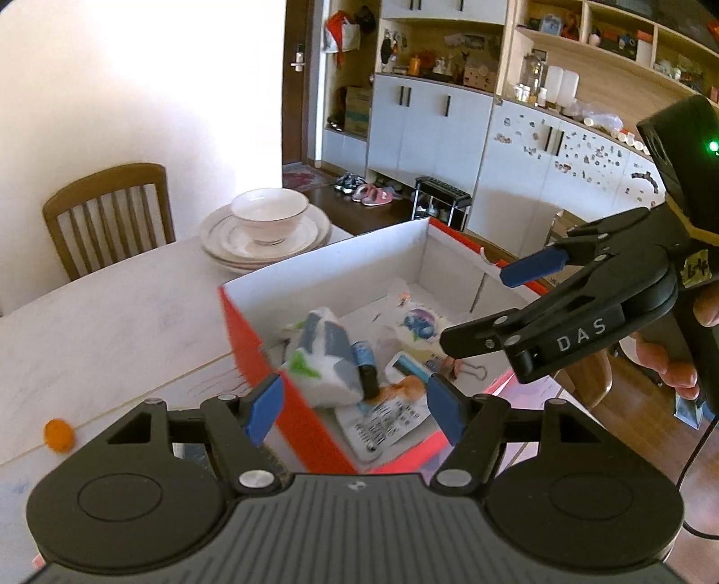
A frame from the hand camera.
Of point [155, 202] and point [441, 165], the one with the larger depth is point [441, 165].
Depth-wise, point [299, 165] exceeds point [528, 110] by 160 centimetres.
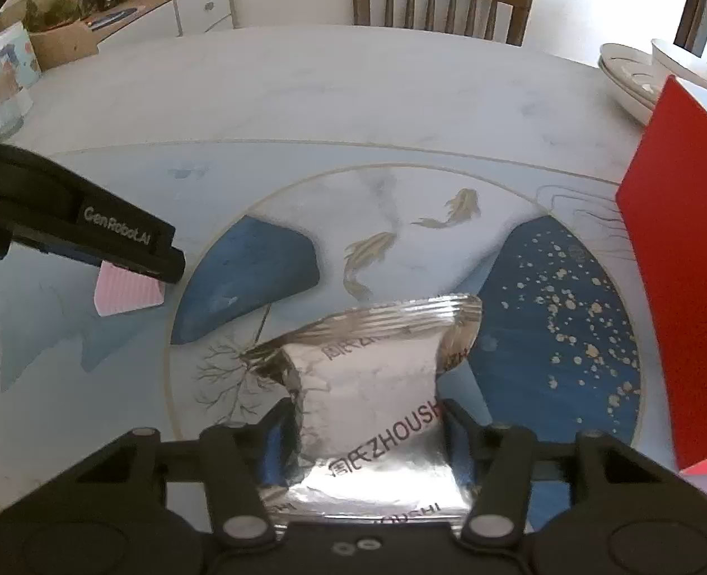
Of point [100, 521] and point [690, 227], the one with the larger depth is point [690, 227].
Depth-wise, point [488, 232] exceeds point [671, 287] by 5 centimetres.
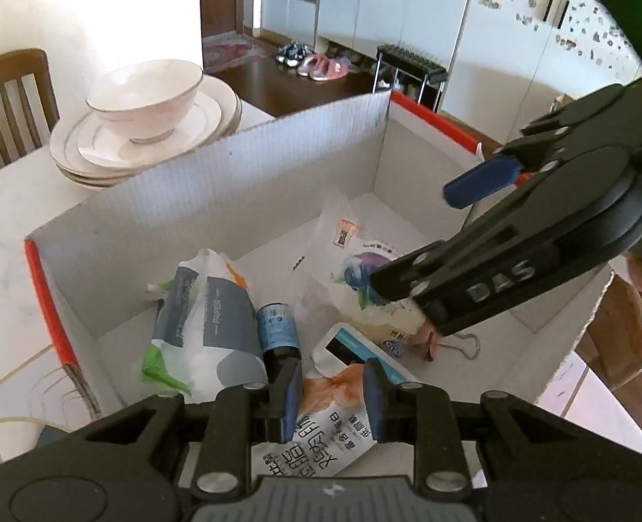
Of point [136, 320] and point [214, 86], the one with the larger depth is point [214, 86].
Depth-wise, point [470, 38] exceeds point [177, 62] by 119 centimetres.
